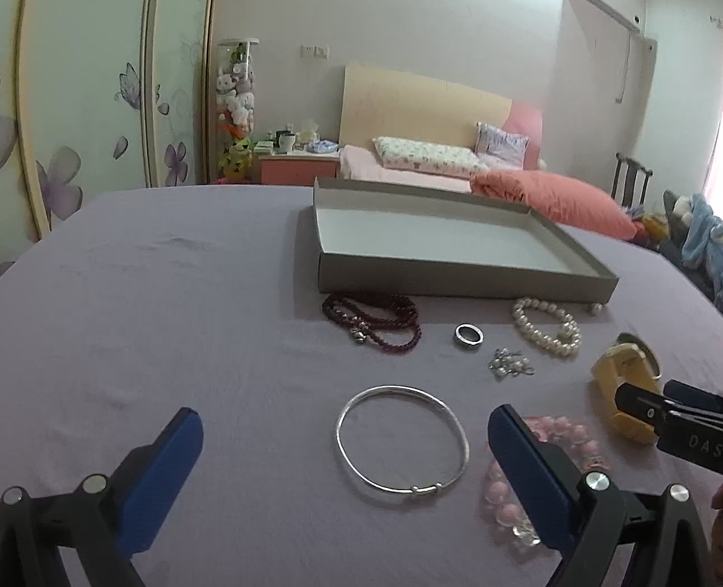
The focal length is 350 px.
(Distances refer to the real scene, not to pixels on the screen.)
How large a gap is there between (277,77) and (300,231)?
6.697 ft

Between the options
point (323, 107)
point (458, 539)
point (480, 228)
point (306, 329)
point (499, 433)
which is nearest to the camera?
point (499, 433)

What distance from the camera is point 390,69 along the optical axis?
1.896 metres

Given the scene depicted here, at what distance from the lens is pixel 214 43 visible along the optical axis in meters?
1.601

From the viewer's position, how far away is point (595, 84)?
1.960m

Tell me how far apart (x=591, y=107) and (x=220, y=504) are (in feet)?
10.674

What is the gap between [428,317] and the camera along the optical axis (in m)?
0.260

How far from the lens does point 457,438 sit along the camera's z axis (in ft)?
0.561

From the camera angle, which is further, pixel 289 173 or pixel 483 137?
pixel 483 137

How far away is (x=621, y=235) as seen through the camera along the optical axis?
4.057 ft

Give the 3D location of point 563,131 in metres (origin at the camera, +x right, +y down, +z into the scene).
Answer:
(1.626, -1.329, 2.201)

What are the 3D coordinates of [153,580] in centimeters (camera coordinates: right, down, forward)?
(-8.6, 11.8, 8.5)

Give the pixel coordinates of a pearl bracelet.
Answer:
(548,327)

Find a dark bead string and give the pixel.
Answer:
(374,317)

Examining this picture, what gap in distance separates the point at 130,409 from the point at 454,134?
7.891 ft

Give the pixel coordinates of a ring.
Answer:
(468, 335)

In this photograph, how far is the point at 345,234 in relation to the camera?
35.7cm

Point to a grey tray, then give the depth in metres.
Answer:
(461, 282), 0.275 metres

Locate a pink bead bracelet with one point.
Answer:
(506, 488)

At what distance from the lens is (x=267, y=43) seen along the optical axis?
66.70 inches

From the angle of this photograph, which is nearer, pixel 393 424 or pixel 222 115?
pixel 393 424

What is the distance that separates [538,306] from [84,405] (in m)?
0.361

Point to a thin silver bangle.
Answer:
[401, 444]
